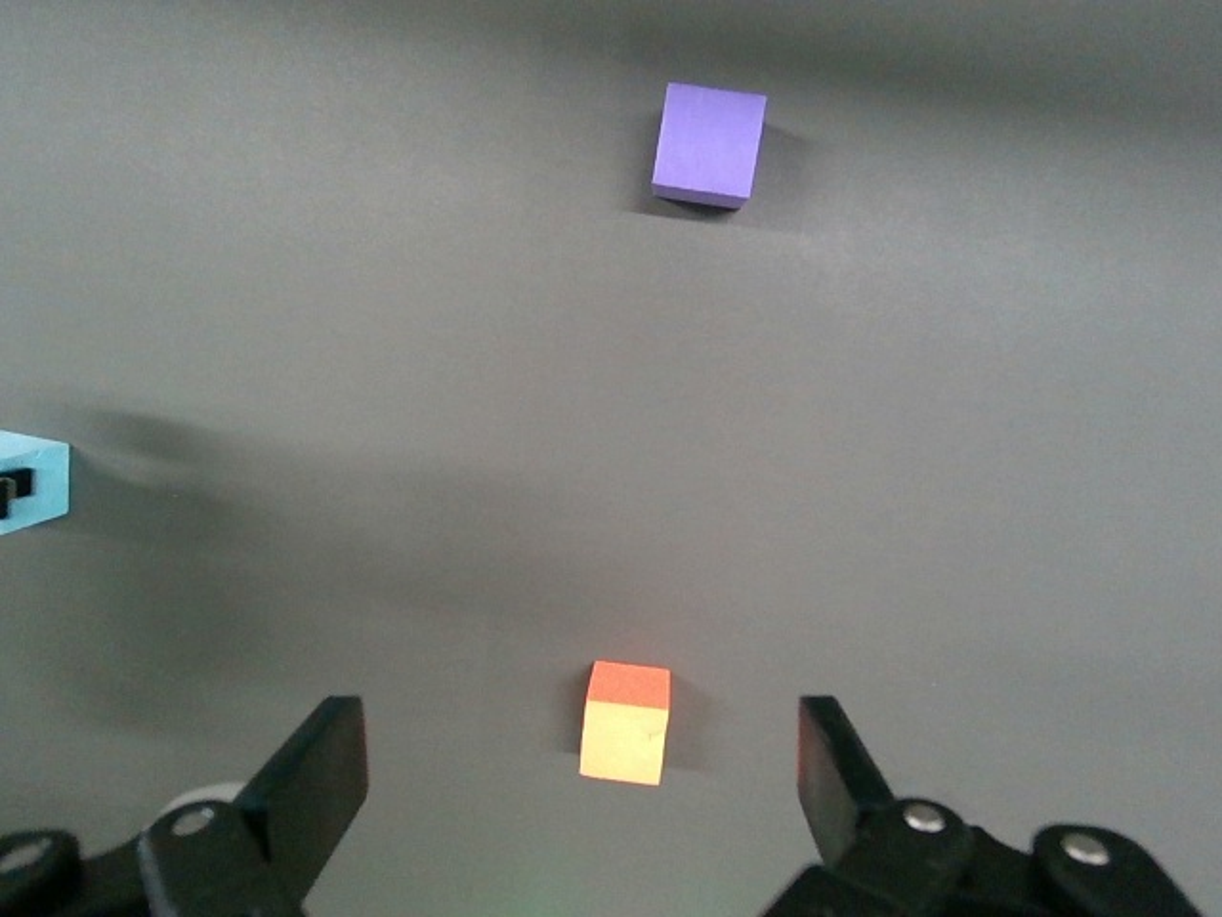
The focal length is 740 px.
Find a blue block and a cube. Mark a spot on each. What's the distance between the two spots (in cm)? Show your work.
Blue block: at (44, 457), depth ~ 56.4 cm
Cube: at (631, 696), depth ~ 54.8 cm
Offset across the image ~ 48.5 cm
Depth offset = 56.4 - 54.8 = 1.6 cm
Distance = sqrt(offset across the image**2 + depth offset**2) = sqrt(48.5**2 + 1.6**2) = 48.5 cm
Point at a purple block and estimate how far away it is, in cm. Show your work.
Location: (711, 125)
Opposite edges: (658, 139), (757, 153)
Apparent size = sqrt((757 - 658)**2 + (153 - 139)**2) = 100 px
Real size ~ 6.2 cm
Distance = focal length * real size / apparent size = 740 * 6.2 / 100 = 45.9 cm
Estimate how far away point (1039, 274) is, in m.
0.506
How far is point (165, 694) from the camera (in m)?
0.622
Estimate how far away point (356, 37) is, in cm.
50.5
